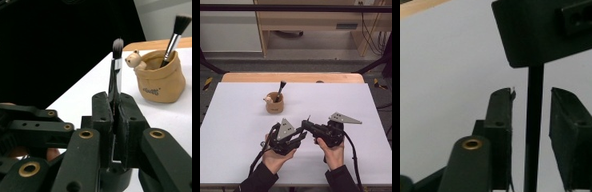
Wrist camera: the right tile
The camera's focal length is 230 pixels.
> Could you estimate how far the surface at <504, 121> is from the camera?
82 mm
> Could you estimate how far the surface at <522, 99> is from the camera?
282 mm
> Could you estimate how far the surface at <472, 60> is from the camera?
336 mm
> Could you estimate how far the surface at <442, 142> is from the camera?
242 mm
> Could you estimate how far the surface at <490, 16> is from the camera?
425 mm
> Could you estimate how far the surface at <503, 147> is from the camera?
80 mm
